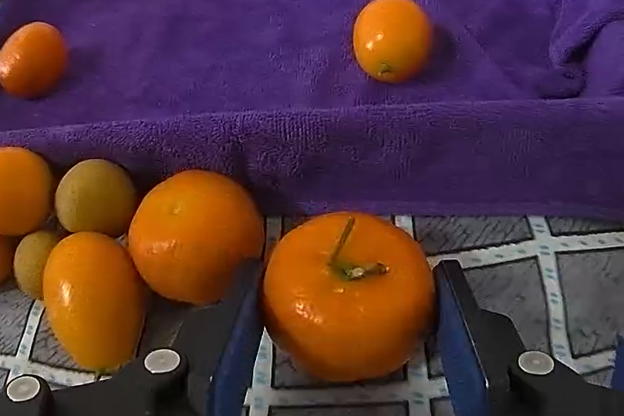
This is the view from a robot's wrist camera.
How much is the width of the orange at <346, 282>, in inches?
Roughly 1.5 inches
Estimate how far from the lens the orange at <346, 282> is. Report lengths in inches.
Roughly 4.0 inches
how far is the purple towel at <209, 31> from the orange at <346, 282> in real life
Report lengths in inches.
Roughly 6.8 inches
